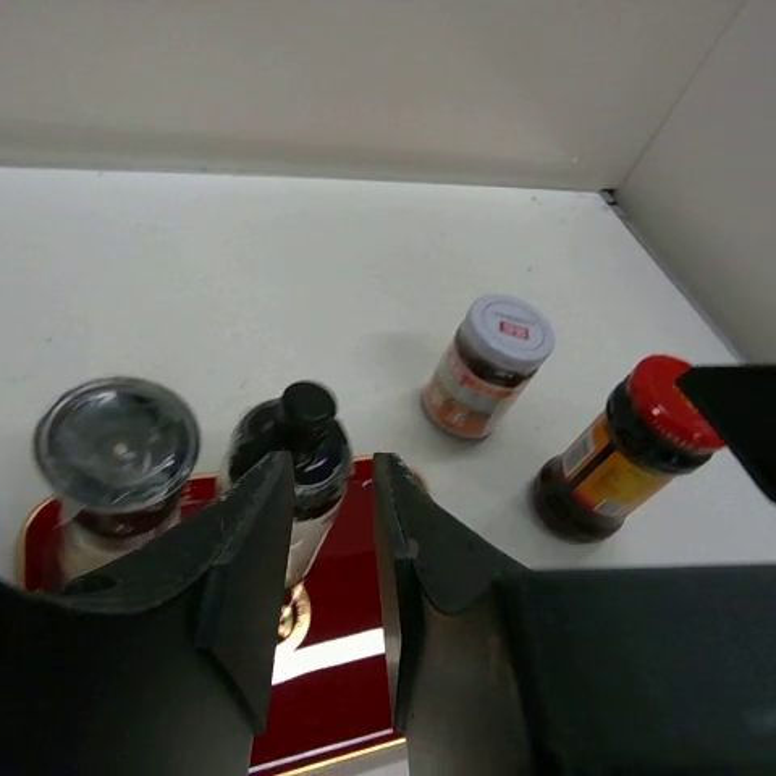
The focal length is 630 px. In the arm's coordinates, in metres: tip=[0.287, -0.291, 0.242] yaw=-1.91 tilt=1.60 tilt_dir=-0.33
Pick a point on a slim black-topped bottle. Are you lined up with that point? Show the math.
Slim black-topped bottle: at (306, 434)
Where the gripper would land, going straight down: (212, 719)
Gap right in the image ≈ 0.012 m
Gap up in the image ≈ 0.080 m
Image right, in the arm's axes = (cos(yaw), sin(yaw)) = (cos(-1.91), sin(-1.91)) = (-0.333, -0.943)
Image up, in the arm's axes = (-sin(yaw), cos(yaw)) = (0.943, -0.333)
Move = gap right * image right + gap up * image up = 0.012 * (-0.333, -0.943) + 0.080 * (0.943, -0.333) = (0.071, -0.038) m
Goal = tip + move = (0.287, -0.291) + (0.071, -0.038) = (0.358, -0.329) m
Length of the move = sqrt(0.071^2 + (-0.038)^2) = 0.081 m
Lined up (within 0.02 m)? 0.081 >= 0.02, so no
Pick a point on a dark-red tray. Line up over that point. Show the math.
Dark-red tray: at (332, 649)
Where the gripper would land, going straight down: (212, 719)
Gap right in the image ≈ 0.061 m
Gap up in the image ≈ 0.040 m
Image right, in the arm's axes = (cos(yaw), sin(yaw)) = (cos(-1.91), sin(-1.91)) = (-0.333, -0.943)
Image up, in the arm's axes = (-sin(yaw), cos(yaw)) = (0.943, -0.333)
Move = gap right * image right + gap up * image up = 0.061 * (-0.333, -0.943) + 0.040 * (0.943, -0.333) = (0.017, -0.071) m
Goal = tip + move = (0.287, -0.291) + (0.017, -0.071) = (0.304, -0.362) m
Length of the move = sqrt(0.017^2 + (-0.071)^2) = 0.073 m
Lined up before moving (within 0.02 m)? 0.073 >= 0.02, so no
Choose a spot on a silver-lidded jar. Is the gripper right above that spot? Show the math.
Silver-lidded jar: at (117, 451)
Where the gripper would land, going straight down: (212, 719)
Gap right in the image ≈ -0.061 m
Gap up in the image ≈ 0.058 m
Image right, in the arm's axes = (cos(yaw), sin(yaw)) = (cos(-1.91), sin(-1.91)) = (-0.333, -0.943)
Image up, in the arm's axes = (-sin(yaw), cos(yaw)) = (0.943, -0.333)
Move = gap right * image right + gap up * image up = -0.061 * (-0.333, -0.943) + 0.058 * (0.943, -0.333) = (0.075, 0.038) m
Goal = tip + move = (0.287, -0.291) + (0.075, 0.038) = (0.362, -0.253) m
Length of the move = sqrt(0.075^2 + 0.038^2) = 0.084 m
Lined up (within 0.02 m)? 0.084 >= 0.02, so no
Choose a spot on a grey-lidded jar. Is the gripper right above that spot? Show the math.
Grey-lidded jar: at (492, 364)
Where the gripper would land, going straight down: (212, 719)
Gap right in the image ≈ 0.142 m
Gap up in the image ≈ 0.200 m
Image right, in the arm's axes = (cos(yaw), sin(yaw)) = (cos(-1.91), sin(-1.91)) = (-0.333, -0.943)
Image up, in the arm's axes = (-sin(yaw), cos(yaw)) = (0.943, -0.333)
Move = gap right * image right + gap up * image up = 0.142 * (-0.333, -0.943) + 0.200 * (0.943, -0.333) = (0.141, -0.201) m
Goal = tip + move = (0.287, -0.291) + (0.141, -0.201) = (0.428, -0.492) m
Length of the move = sqrt(0.141^2 + (-0.201)^2) = 0.246 m
Lined up (within 0.02 m)? 0.246 >= 0.02, so no
